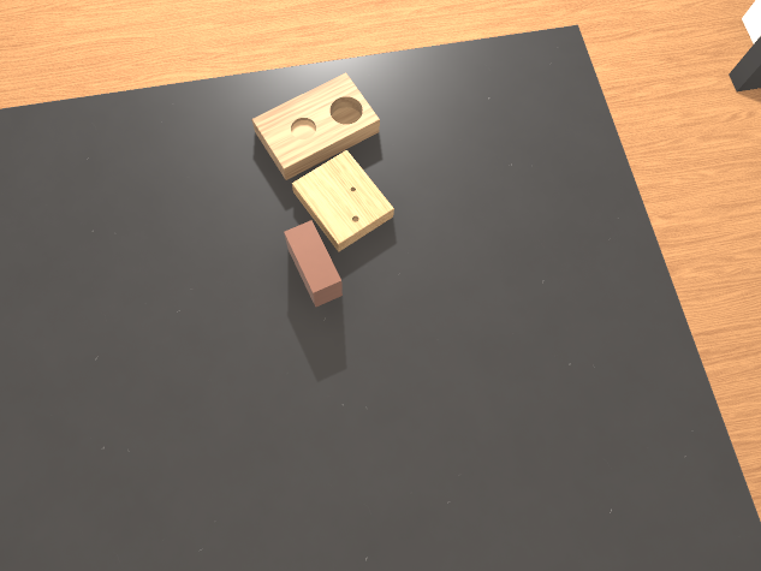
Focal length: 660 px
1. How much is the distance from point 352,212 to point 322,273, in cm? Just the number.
8.2
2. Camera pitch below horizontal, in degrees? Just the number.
70
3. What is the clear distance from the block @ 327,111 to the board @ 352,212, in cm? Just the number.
1.1
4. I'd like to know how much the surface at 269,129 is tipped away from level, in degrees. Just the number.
0
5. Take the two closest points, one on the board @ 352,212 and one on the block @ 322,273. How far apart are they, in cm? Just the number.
1.1
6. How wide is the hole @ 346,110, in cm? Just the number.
3.5
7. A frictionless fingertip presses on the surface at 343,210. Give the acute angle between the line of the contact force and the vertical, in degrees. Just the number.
0
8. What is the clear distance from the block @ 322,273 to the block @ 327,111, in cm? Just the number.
7.3
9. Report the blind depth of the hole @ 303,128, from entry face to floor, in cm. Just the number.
0.4
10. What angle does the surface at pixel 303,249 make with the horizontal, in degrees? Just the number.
0
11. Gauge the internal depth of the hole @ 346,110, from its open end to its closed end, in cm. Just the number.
1.9
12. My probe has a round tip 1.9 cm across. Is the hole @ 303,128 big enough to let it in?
yes
